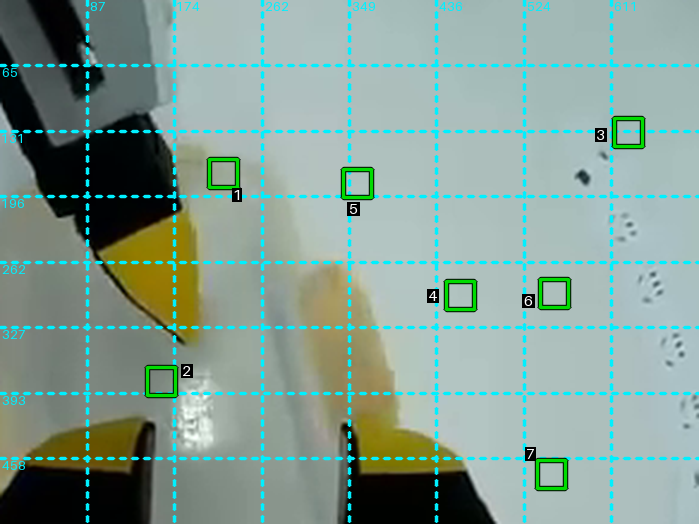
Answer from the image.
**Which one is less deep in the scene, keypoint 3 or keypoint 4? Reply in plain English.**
Of keypoint 3 and keypoint 4, the lower depth value goes to keypoint 4.

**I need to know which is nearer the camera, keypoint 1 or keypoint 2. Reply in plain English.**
Of keypoint 2 and keypoint 1, the one nearer the lens is keypoint 2.

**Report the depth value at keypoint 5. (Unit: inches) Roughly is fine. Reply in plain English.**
From the viewpoint of this photo, keypoint 5 is 11 in away.

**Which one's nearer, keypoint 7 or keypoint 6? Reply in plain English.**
Of keypoint 7 and keypoint 6, nearest the camera position is keypoint 7.

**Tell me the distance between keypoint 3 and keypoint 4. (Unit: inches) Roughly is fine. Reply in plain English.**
The distance separating keypoint 3 and keypoint 4 is roughly 8 in.

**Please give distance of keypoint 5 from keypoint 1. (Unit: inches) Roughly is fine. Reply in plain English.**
A straight line from keypoint 5 to keypoint 1 would be 3 in long.

